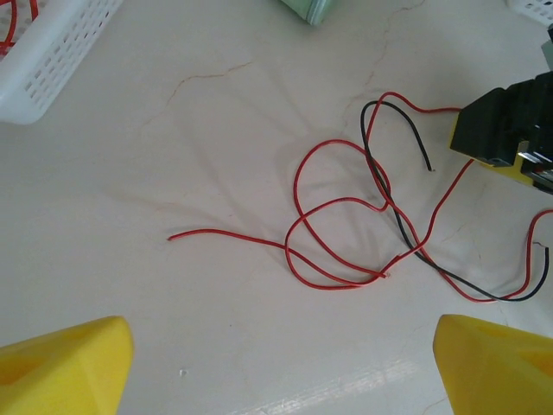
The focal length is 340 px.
lateral correction for the white basket at pixel column 26, row 92: left: 16.5 centimeters
forward end effector travel left to the white basket at pixel column 26, row 92: 15.8 centimeters
the white basket at pixel column 26, row 92 above/below tool axis (wrist cam): up: 4.4 centimeters
